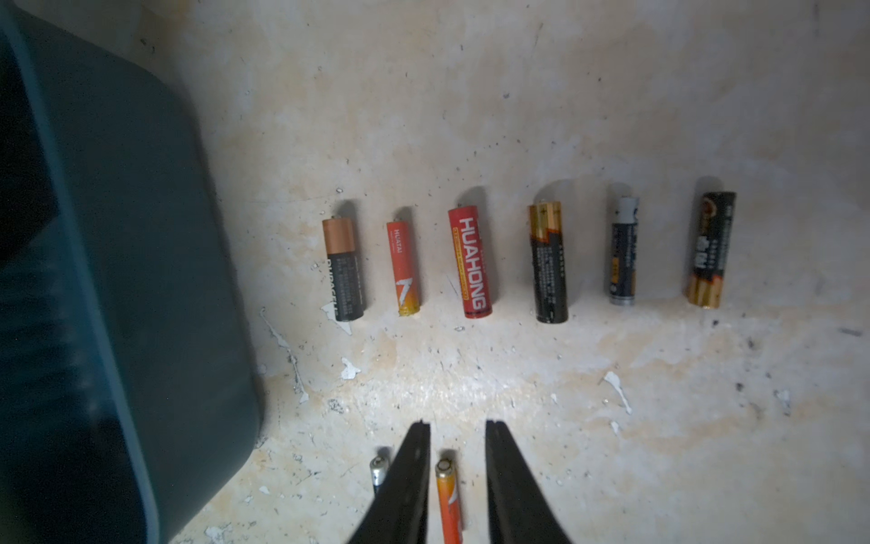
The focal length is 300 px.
lateral correction for the black battery at 623,236 (centimetres; use signs: + is right): 7
alignment offset from the gripper's centerline to the orange battery at 397,229 (centimetres; positive means right and up): (-3, 4)
gripper approach distance the orange battery at 397,229 (centimetres): 7
remaining stroke from fingertips to the black battery at 623,236 (centimetres): 6
